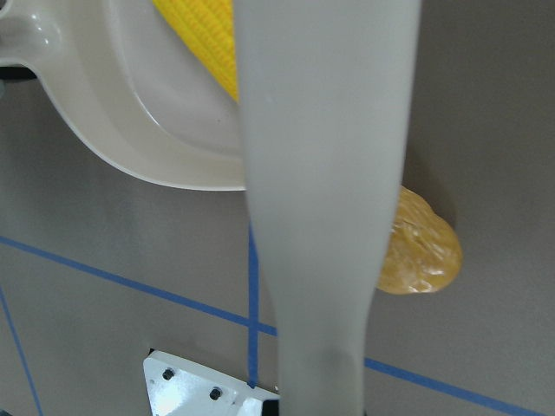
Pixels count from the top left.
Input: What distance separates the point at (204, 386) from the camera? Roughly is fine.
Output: 16 inches
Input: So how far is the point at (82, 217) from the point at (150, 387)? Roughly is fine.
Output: 8 inches
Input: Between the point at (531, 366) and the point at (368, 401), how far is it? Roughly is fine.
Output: 5 inches
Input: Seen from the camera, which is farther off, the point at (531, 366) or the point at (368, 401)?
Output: The point at (368, 401)
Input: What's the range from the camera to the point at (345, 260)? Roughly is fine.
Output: 5 inches
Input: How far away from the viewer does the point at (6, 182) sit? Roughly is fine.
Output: 18 inches
